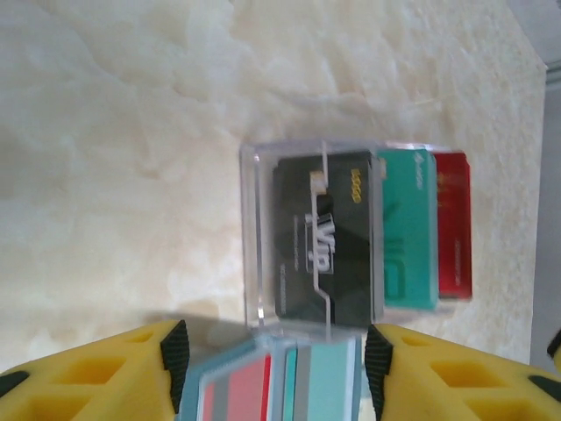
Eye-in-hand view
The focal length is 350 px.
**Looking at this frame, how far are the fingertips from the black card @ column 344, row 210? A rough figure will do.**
around 98 millimetres

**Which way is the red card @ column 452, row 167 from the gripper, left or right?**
right

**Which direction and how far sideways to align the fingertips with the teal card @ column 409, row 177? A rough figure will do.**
73 millimetres right

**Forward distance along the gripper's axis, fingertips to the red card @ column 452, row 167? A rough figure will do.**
around 128 millimetres

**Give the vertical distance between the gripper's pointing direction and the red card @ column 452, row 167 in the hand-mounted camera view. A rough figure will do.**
7 millimetres up

